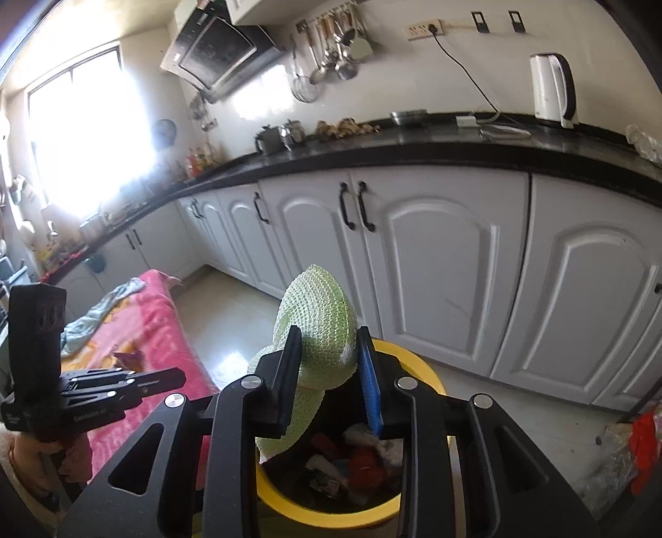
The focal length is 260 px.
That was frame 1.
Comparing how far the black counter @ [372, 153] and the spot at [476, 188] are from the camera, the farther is the black counter @ [372, 153].
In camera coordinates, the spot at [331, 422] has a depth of four hundred twenty-two millimetres.
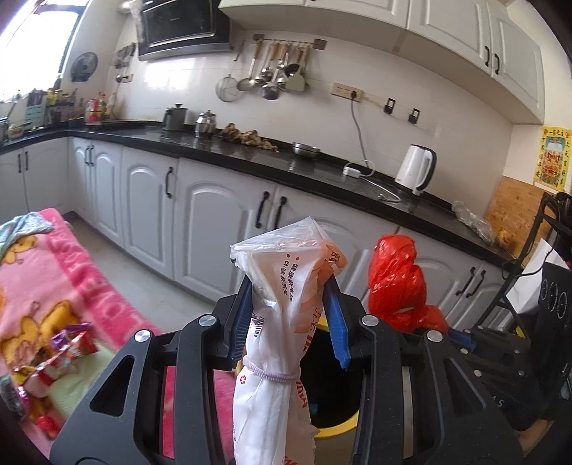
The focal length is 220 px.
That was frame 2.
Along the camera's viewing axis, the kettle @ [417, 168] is eight hundred thirty-one millimetres out.
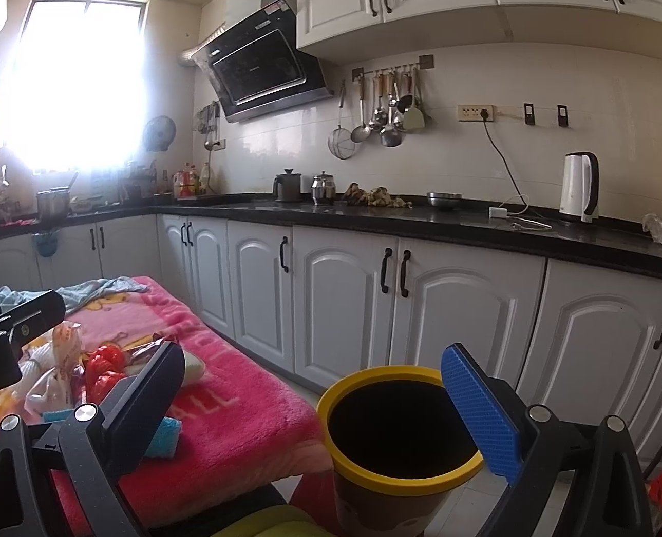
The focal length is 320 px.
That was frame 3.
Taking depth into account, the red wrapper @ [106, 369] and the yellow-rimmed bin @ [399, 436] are five hundred fifteen millimetres apart.
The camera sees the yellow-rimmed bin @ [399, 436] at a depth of five hundred forty-two millimetres.
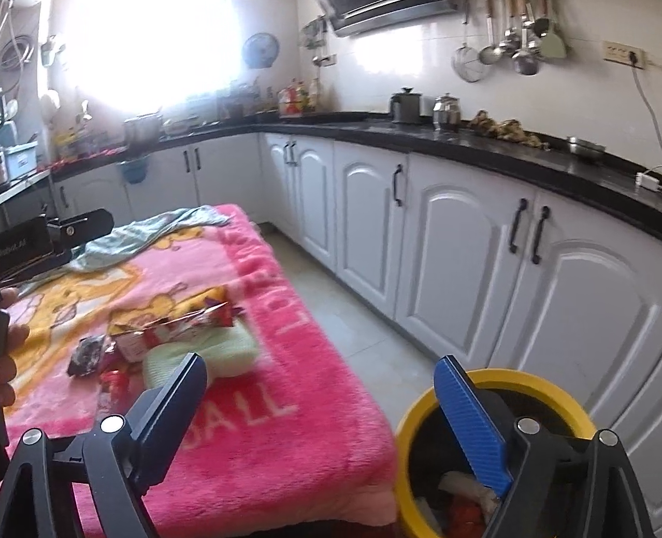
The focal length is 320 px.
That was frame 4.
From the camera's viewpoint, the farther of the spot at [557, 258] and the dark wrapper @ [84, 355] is the spot at [557, 258].
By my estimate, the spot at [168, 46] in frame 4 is one thousand five hundred ninety-three millimetres from the camera.
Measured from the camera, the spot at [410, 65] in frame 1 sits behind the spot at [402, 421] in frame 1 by six hundred thirty-six millimetres.
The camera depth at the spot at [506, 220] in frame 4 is six hundred seventeen millimetres.
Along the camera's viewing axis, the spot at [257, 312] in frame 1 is one thousand three hundred forty-one millimetres out.
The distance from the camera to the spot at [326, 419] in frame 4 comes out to two hundred seventy-three millimetres.
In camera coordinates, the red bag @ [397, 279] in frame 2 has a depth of one hundred forty-three millimetres.
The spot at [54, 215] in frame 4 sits one thousand two hundred thirty-one millimetres from the camera.
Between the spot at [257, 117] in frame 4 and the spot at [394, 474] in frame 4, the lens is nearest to the spot at [394, 474] in frame 4.
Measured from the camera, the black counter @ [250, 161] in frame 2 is six hundred thirty-two millimetres away.
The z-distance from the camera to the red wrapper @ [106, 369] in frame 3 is two hundred ninety-five millimetres.
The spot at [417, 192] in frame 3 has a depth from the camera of one thousand three hundred twelve millimetres.
